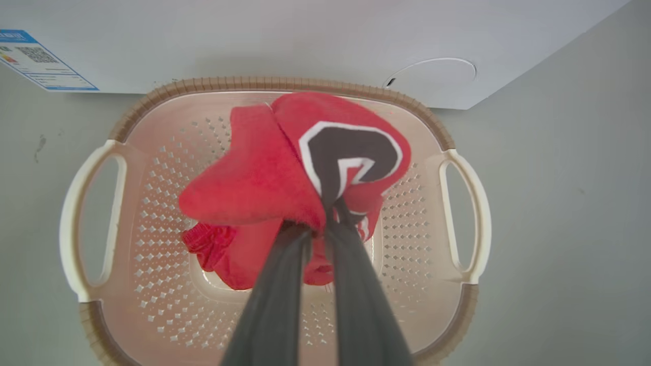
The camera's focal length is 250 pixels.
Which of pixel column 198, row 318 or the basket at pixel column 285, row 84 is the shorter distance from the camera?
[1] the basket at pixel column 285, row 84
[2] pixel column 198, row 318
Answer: [1]
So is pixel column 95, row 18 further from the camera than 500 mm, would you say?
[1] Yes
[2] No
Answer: [2]
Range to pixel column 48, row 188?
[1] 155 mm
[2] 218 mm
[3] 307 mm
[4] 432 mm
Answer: [3]
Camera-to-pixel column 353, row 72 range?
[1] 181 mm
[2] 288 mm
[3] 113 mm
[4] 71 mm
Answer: [2]
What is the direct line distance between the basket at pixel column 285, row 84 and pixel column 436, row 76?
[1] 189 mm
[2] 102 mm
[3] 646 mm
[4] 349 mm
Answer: [1]
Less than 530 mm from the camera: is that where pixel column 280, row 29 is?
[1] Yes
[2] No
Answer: [1]
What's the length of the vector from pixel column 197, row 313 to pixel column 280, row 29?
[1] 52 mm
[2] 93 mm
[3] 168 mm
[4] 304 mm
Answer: [4]
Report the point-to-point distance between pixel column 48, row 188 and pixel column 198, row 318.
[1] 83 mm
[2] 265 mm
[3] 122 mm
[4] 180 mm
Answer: [2]
